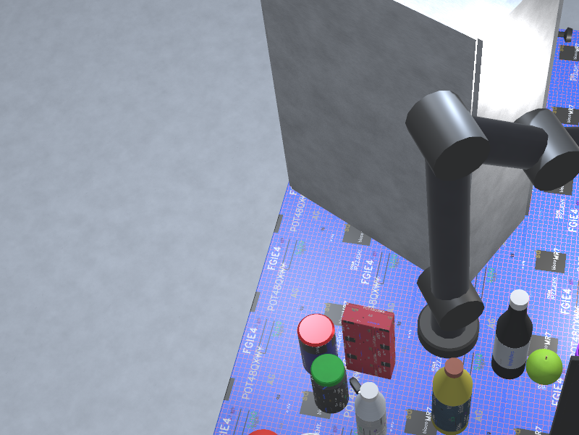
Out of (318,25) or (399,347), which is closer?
(318,25)

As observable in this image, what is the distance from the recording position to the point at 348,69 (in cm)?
162.3

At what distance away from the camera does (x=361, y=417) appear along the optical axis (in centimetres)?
164.5

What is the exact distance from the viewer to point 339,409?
1.751 meters

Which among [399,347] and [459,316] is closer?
[459,316]

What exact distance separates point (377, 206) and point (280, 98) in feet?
0.891

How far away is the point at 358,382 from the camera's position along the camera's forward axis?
178.2cm

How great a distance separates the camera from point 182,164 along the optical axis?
3106 mm

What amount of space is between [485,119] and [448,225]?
18.6 centimetres

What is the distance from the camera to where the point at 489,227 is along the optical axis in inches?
71.42

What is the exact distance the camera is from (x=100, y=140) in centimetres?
320.1

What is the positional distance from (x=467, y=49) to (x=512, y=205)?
21.49 inches

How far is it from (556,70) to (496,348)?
76.3 cm

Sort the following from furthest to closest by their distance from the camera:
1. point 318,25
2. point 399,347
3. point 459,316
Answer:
point 399,347 > point 459,316 > point 318,25

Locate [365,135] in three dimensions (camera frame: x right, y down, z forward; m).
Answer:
(0.133, -0.142, 1.728)

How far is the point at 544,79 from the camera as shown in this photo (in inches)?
64.70

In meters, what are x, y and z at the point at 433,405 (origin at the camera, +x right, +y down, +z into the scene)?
(0.243, 0.317, 1.672)
